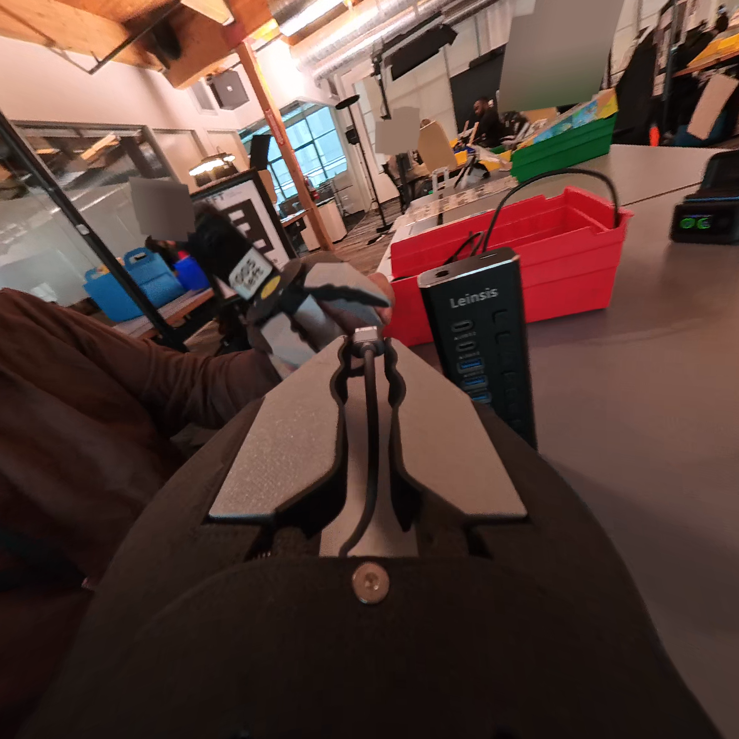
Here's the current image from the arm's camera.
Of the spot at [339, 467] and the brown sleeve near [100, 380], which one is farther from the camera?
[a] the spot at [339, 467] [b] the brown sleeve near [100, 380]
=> [b]
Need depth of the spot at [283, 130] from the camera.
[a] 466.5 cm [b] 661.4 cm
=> [a]
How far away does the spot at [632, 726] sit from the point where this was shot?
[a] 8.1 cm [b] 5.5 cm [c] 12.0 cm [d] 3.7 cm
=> [d]
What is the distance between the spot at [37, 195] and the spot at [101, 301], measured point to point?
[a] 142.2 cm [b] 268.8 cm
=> [b]
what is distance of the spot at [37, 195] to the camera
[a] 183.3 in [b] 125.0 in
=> [b]
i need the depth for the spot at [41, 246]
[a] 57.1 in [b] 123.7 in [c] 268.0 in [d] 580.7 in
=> [b]
